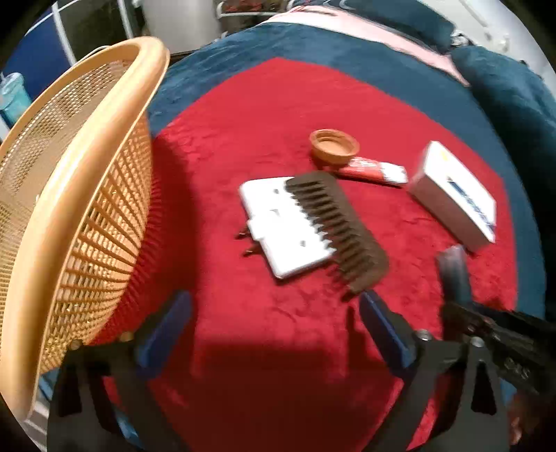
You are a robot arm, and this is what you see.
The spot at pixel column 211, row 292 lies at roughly 12.3 centimeters from the camera.
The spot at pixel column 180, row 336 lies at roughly 11.0 centimeters from the camera.
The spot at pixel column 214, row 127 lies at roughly 17.4 centimeters from the camera.
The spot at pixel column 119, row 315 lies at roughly 10.8 centimeters from the camera.
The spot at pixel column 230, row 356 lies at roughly 10.9 centimeters from the camera.
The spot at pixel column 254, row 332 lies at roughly 11.6 centimeters from the camera.
